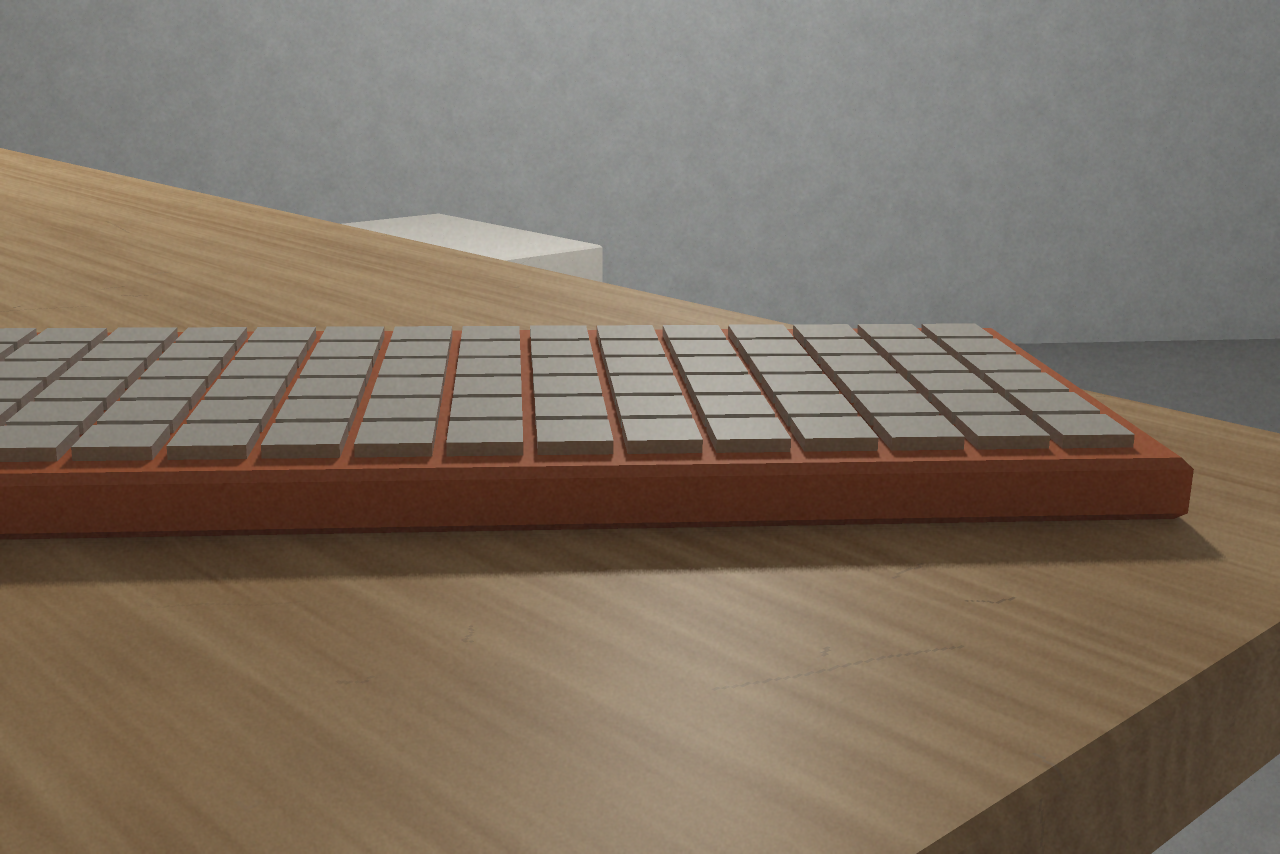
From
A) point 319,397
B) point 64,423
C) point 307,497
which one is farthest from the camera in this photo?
point 319,397

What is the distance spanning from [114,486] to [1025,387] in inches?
8.26

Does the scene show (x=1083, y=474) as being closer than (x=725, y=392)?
Yes

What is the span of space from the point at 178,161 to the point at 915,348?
3.338 meters

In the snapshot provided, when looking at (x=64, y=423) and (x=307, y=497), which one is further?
(x=64, y=423)

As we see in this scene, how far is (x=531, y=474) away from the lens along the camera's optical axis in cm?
29.0

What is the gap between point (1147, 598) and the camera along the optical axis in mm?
266

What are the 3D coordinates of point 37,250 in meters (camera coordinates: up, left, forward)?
(0.076, 0.258, 0.607)

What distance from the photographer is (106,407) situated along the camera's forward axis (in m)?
0.326

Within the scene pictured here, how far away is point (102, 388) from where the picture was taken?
0.333 meters

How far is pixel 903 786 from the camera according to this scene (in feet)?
0.658

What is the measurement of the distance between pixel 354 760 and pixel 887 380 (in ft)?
0.616

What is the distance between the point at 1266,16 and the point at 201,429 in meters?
3.983

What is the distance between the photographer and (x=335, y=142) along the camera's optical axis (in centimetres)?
347.8

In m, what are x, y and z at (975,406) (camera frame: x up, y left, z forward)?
(0.005, -0.078, 0.329)

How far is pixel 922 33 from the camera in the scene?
3.605 m

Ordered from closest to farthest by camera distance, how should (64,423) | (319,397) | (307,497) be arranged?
(307,497) → (64,423) → (319,397)

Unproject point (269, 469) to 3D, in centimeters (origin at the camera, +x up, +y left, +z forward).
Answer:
(-0.9, 7.5, 28.7)

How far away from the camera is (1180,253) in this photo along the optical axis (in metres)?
3.877

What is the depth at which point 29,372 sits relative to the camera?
0.346m

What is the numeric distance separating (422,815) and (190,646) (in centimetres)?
6.9

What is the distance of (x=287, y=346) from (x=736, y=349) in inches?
4.77

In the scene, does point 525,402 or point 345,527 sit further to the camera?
point 525,402
